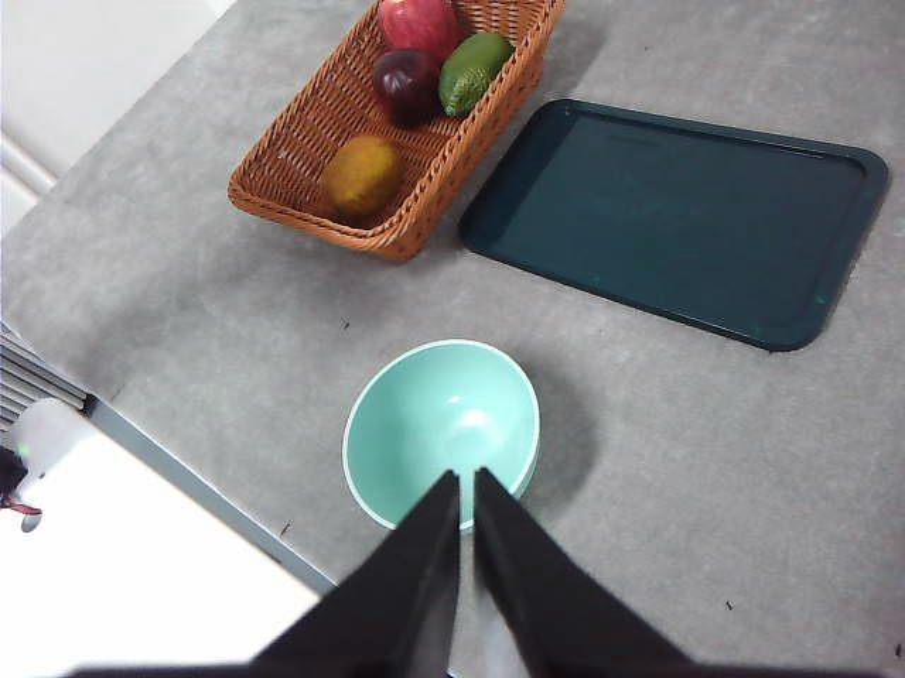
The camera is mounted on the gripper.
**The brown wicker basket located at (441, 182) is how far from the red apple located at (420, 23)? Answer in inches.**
7.0 inches

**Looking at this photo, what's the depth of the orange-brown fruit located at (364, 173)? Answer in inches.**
19.6 inches

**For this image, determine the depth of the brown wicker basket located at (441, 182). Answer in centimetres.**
46.9 centimetres

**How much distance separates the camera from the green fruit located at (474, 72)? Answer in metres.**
0.516 metres

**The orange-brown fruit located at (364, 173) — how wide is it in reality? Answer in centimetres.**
6.9 centimetres

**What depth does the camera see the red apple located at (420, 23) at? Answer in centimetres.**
55.1 centimetres

